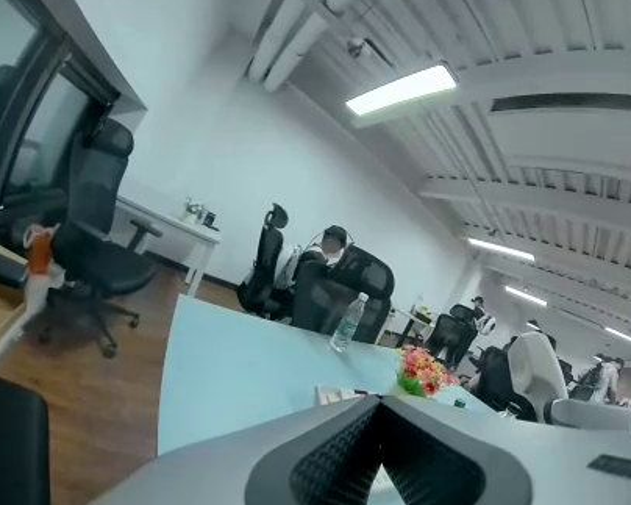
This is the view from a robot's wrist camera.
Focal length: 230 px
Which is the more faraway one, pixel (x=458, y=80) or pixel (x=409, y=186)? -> Comparing pixel (x=458, y=80) with pixel (x=409, y=186), the object at greater depth is pixel (x=409, y=186).
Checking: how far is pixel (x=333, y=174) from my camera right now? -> The depth of pixel (x=333, y=174) is 3.32 metres.
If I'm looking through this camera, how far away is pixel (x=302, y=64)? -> The distance between the camera and pixel (x=302, y=64) comes out to 2.71 metres.
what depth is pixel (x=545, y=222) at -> Looking through the camera, pixel (x=545, y=222) is about 2.60 metres away.
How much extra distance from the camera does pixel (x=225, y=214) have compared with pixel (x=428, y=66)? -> The distance from the camera to pixel (x=225, y=214) exceeds that to pixel (x=428, y=66) by 1.68 metres.
